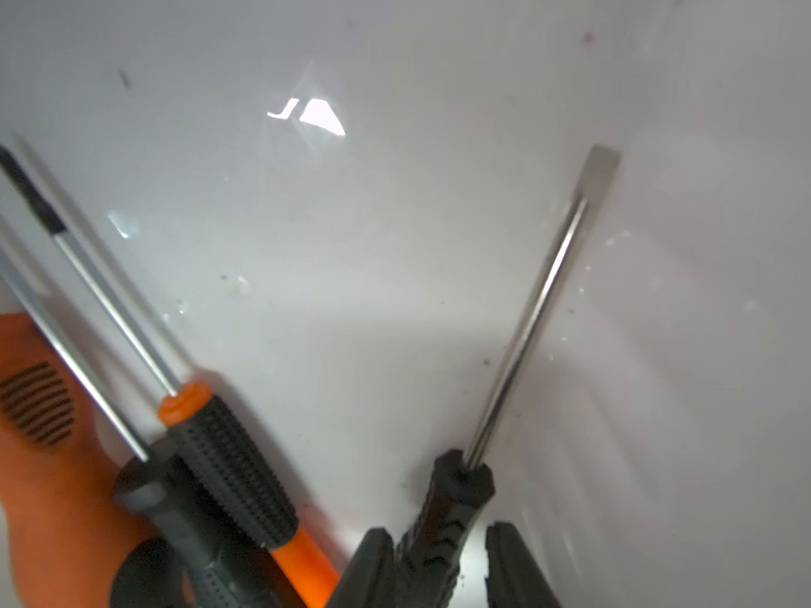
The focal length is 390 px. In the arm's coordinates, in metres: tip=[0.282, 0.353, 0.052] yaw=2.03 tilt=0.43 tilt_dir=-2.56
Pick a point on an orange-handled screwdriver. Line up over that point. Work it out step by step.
Orange-handled screwdriver: pixel (39, 456)
Where the gripper would land: (442, 532)
Gap right in the image ≈ -0.089 m
Gap up in the image ≈ 0.024 m
Image right, in the arm's axes = (cos(yaw), sin(yaw)) = (cos(2.03), sin(2.03)) = (-0.443, 0.896)
Image up, in the arm's axes = (-sin(yaw), cos(yaw)) = (-0.896, -0.443)
Move = gap right · image right + gap up · image up = -0.089 · (-0.443, 0.896) + 0.024 · (-0.896, -0.443) = (0.018, -0.090) m
New position = tip + move = (0.282, 0.353) + (0.018, -0.090) = (0.300, 0.263) m
Length of the move = √(0.018² + (-0.090)²) = 0.092 m
Already lined up (within 0.02 m)? 0.092 ≥ 0.02, so no
